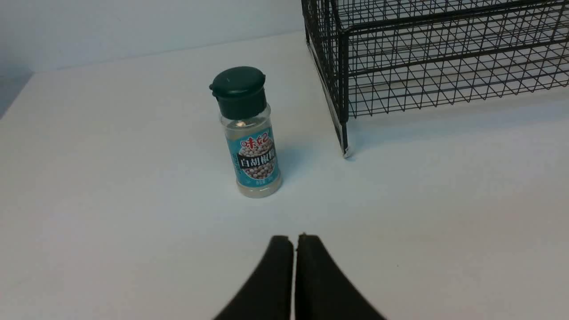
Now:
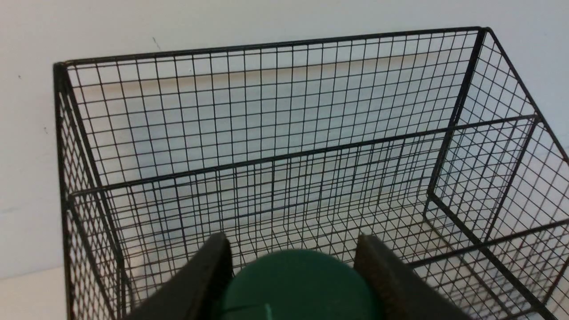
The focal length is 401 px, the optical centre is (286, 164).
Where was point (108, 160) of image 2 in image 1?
out of view
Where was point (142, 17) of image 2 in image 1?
out of view
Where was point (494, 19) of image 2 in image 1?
out of view
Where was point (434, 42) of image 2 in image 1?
out of view
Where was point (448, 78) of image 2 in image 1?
out of view
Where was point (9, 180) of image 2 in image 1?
out of view
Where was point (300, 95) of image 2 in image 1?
out of view
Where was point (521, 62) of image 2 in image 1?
out of view
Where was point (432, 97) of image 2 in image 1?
out of view
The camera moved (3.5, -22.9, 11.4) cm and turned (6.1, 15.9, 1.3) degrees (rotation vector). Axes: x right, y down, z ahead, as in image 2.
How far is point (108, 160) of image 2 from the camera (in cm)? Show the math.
Match in image 1: out of view, so can't triangulate
Estimated depth ≈ 36.8 cm
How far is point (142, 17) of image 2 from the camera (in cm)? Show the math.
Match in image 1: out of view, so can't triangulate
Estimated depth ≈ 30.8 cm
